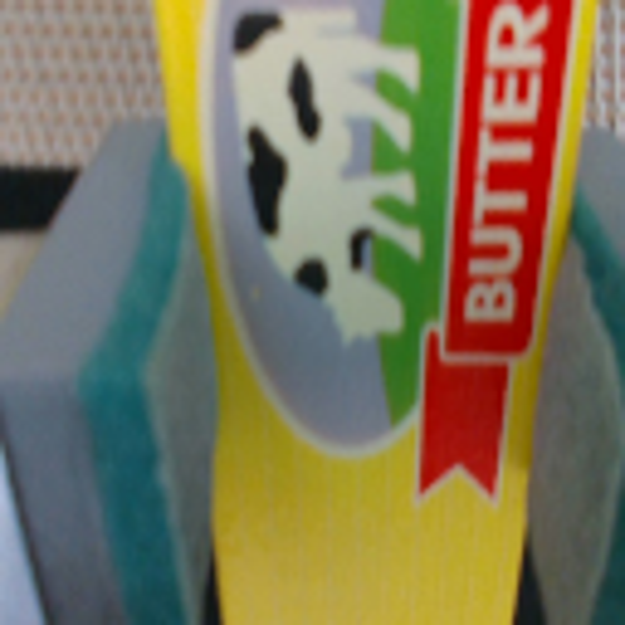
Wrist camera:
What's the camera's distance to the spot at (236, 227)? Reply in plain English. It's roughly 0.069 metres from the lens.
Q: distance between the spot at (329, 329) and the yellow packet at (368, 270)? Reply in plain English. It comes to 0.008 metres.
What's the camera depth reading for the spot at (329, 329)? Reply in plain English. Its depth is about 0.073 metres.
